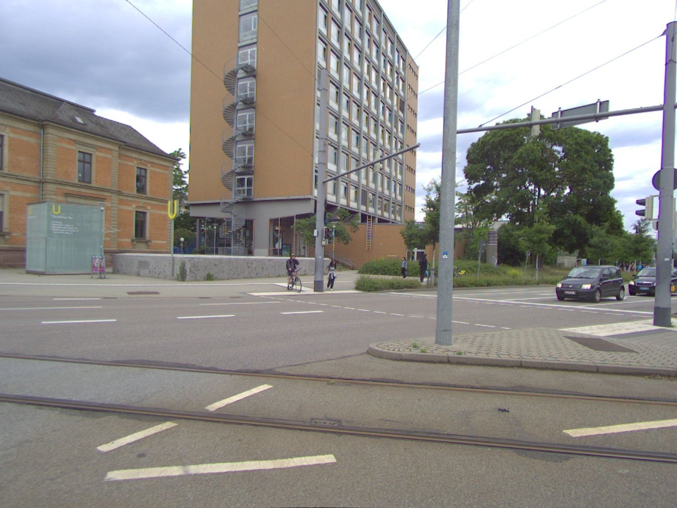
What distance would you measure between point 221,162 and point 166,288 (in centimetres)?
3501

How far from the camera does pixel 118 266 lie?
2681 centimetres

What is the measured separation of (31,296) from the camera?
1308cm

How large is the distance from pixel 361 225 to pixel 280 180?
1033cm

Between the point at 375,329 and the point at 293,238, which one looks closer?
the point at 375,329

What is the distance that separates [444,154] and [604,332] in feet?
18.0

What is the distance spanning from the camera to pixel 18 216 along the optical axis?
29989 mm

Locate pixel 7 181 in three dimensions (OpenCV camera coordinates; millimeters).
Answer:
(-24114, -5052, 29303)

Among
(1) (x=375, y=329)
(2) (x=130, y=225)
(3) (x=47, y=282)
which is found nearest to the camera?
(1) (x=375, y=329)

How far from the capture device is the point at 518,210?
53974 mm

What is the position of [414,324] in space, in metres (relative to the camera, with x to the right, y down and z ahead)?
(1.76, 1.57, 9.78)

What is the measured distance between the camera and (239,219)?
47175 mm

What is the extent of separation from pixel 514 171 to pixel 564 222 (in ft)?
29.9

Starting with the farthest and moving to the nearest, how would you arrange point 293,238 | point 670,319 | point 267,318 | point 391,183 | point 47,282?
point 391,183, point 293,238, point 47,282, point 670,319, point 267,318

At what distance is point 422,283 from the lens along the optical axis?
82.5 feet

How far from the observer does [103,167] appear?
1385 inches

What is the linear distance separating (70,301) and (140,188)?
30.7 m

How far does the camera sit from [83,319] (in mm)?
8760

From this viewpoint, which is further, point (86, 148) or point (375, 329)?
point (86, 148)

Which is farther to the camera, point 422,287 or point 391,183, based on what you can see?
point 391,183

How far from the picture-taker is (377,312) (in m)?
12.0

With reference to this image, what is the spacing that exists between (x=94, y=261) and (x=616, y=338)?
23975mm

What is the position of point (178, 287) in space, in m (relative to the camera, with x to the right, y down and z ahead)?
(-7.25, 1.44, 18.54)
